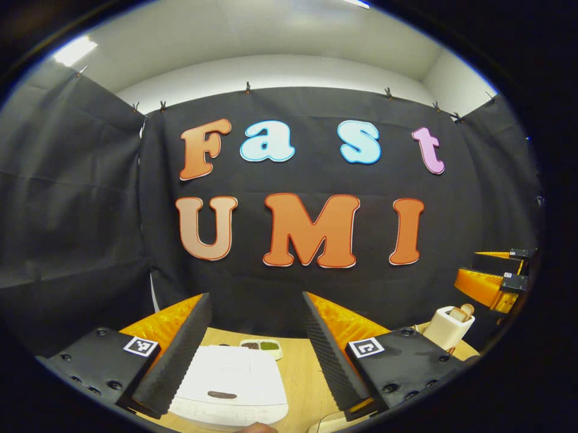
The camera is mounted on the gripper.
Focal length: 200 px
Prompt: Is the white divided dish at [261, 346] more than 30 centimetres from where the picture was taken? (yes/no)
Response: Yes

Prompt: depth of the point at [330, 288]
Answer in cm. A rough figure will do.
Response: Approx. 68 centimetres

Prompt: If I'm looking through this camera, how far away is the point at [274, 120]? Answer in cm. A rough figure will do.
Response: Approx. 76 centimetres

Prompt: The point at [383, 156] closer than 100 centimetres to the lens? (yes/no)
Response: Yes

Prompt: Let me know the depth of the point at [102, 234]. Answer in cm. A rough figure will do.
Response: Approx. 51 centimetres

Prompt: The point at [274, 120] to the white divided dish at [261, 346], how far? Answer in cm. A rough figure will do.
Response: Approx. 108 centimetres

